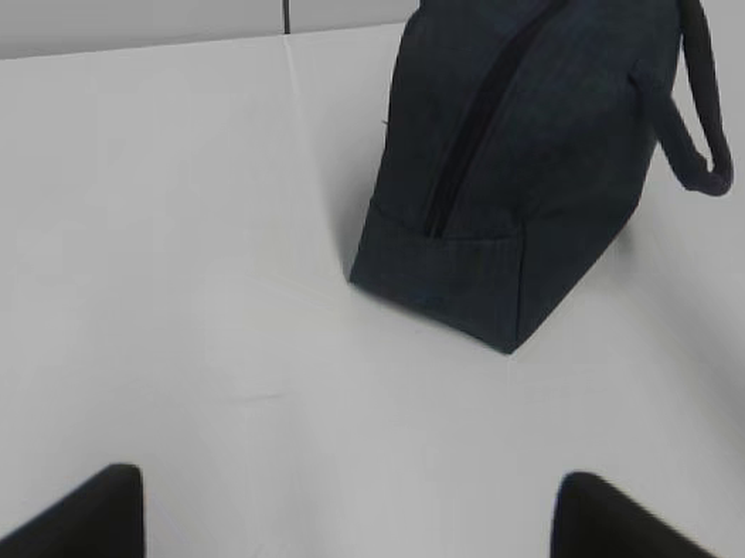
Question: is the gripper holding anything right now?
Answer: No, there's nothing between the fingers.

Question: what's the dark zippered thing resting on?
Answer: It's resting on a white, smooth surface.

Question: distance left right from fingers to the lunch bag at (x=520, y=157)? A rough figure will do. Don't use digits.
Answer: Right: nine centimetres.

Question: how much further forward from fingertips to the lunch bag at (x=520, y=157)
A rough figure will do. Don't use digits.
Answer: Twenty-six centimetres.

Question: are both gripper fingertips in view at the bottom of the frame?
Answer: Yes, both are visible.

